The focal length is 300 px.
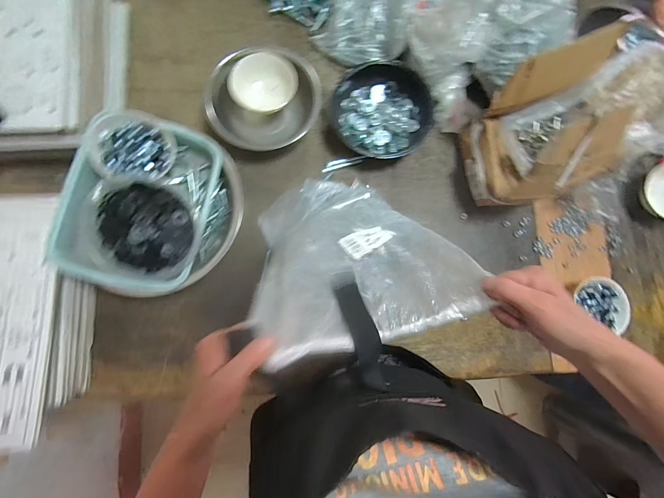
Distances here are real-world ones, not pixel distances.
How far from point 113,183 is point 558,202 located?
0.922 metres

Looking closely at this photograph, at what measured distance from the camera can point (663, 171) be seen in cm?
66.4

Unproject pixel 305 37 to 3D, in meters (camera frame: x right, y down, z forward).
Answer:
(-0.063, -0.500, 0.712)

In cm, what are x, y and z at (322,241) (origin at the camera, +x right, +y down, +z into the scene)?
(-1.4, -1.0, 43.7)

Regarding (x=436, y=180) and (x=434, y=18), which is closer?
(x=434, y=18)

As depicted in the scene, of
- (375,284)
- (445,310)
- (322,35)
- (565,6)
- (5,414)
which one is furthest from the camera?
(322,35)

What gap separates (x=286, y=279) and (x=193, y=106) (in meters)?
0.569

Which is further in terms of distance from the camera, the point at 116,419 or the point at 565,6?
the point at 116,419

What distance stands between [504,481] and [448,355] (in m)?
0.507

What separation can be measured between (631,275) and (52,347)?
3.902ft

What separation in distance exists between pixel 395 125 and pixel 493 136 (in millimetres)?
209

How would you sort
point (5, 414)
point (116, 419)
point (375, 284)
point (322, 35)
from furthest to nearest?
1. point (116, 419)
2. point (322, 35)
3. point (5, 414)
4. point (375, 284)

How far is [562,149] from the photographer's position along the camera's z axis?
0.563 meters

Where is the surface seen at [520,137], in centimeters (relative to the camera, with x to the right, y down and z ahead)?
(40.5, -23.9, 64.8)

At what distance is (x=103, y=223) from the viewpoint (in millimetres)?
525

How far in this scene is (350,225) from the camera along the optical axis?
0.469 metres

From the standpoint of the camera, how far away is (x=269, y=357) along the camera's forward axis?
279 millimetres

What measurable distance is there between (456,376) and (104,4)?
107.0 cm

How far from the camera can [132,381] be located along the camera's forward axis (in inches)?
24.12

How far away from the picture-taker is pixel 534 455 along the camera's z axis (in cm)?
21.2

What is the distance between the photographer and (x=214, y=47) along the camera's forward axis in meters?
0.710

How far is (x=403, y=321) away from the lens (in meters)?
0.348

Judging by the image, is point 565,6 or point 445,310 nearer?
point 445,310
